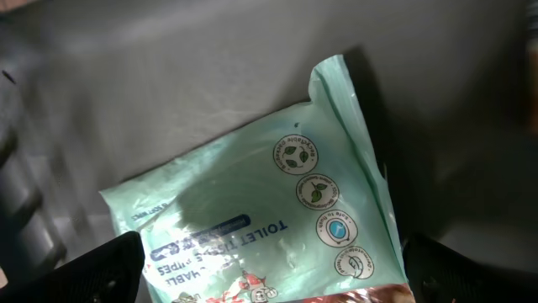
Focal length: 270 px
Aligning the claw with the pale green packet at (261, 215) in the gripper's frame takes 0.3 cm left and 0.7 cm up.
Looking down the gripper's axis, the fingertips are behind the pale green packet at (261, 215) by 0.9 cm.
